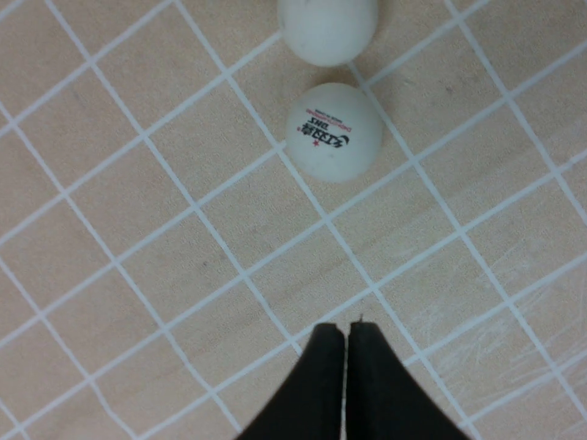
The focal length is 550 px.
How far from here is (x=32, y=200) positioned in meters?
0.27

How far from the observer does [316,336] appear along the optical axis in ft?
0.35

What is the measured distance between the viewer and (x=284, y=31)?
0.21 m

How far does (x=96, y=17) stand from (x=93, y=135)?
0.168 ft

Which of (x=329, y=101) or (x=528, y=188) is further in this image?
(x=528, y=188)

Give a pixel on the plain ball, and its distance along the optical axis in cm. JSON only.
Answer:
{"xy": [328, 28], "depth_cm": 20.3}

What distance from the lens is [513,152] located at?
9.24 inches

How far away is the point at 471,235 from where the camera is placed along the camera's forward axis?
0.796 feet

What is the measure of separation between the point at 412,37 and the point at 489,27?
0.03 meters

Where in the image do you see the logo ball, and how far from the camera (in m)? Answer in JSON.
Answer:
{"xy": [332, 133], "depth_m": 0.206}

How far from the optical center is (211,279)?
0.26m

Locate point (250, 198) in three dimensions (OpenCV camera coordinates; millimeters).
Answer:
(-20, -10, 253)

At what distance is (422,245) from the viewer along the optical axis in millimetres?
246

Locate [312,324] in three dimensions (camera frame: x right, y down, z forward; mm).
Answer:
(9, 50, 260)

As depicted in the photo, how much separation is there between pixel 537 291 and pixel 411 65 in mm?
116

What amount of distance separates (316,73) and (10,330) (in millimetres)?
192

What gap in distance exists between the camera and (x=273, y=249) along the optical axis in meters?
0.26

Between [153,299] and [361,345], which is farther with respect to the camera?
[153,299]

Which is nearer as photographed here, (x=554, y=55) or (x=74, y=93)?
(x=554, y=55)
